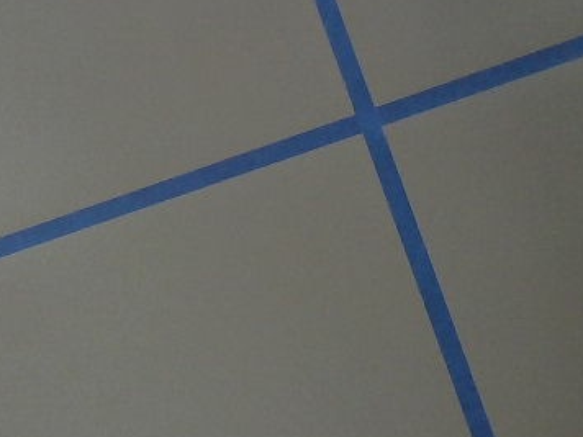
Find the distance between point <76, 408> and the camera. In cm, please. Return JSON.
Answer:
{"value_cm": 38.2}
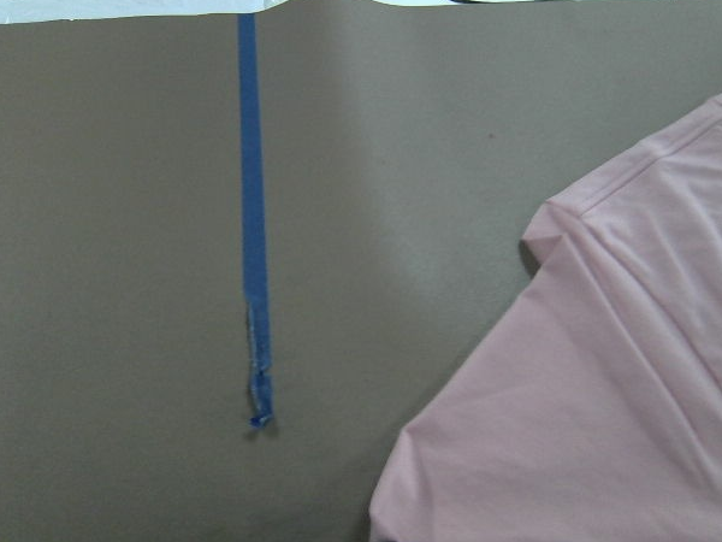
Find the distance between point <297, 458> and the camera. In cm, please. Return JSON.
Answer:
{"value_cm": 19.4}
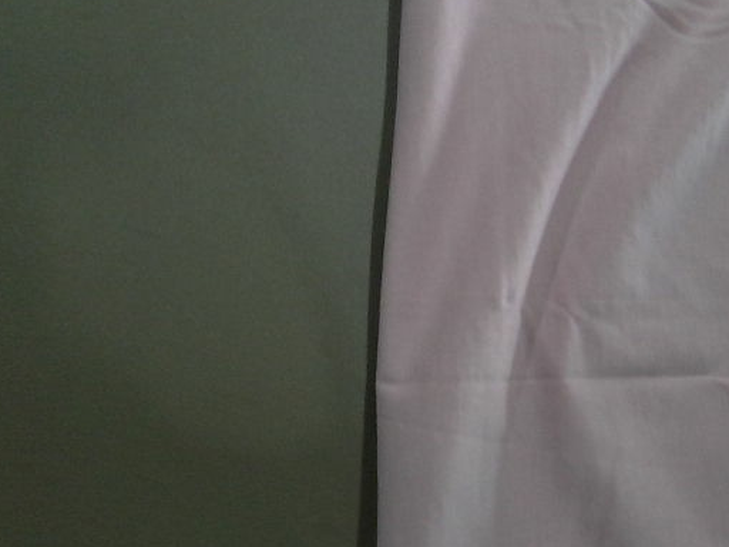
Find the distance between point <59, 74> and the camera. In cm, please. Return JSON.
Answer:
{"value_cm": 19.1}
